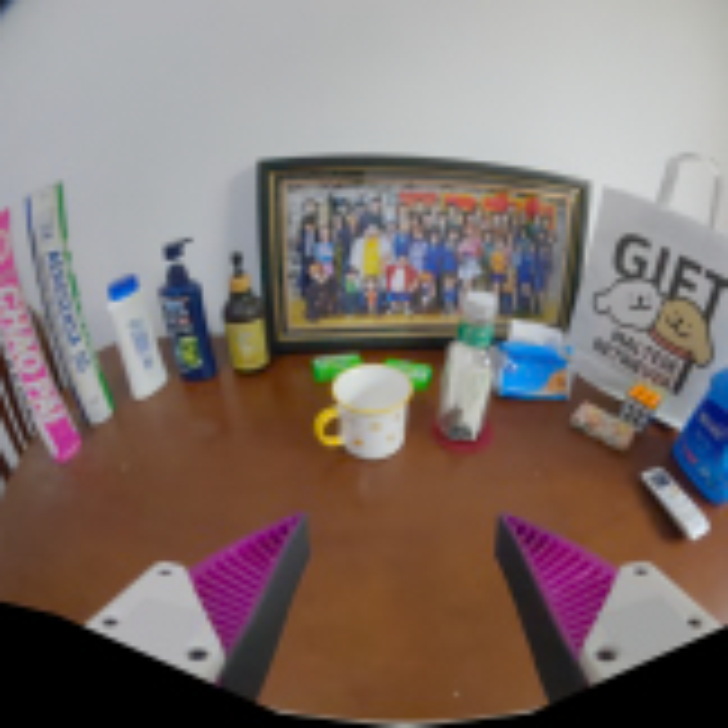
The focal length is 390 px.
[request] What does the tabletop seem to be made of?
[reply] Wood
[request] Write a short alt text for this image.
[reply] Robot gripper facing household items on a table
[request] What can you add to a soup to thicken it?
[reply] A cornstarch slurry
[request] i need the depth for the brown wooden table at (352,546)
Answer in a sentence.
[reply] The z-distance from the camera to the brown wooden table at (352,546) is 389 millimeters.
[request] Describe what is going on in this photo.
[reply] A gripper with two magenta-ribbed fingers reaches over a brown tabletop holding a mug, several bottles and other small household items. A framed group photo and a paper-style gift bag stand at the back, against a plain pale wall.
